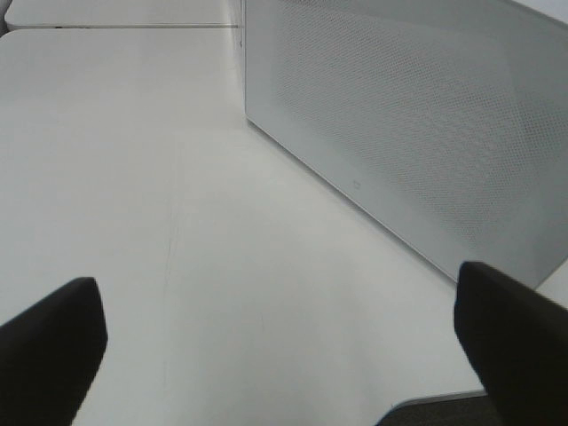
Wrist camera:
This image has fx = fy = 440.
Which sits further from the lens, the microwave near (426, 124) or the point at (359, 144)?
the point at (359, 144)
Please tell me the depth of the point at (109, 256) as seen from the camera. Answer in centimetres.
40.2 centimetres
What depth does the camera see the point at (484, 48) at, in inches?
10.7 inches
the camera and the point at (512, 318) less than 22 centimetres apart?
yes
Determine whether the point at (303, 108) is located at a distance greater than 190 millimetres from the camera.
yes
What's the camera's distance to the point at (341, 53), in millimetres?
366 millimetres
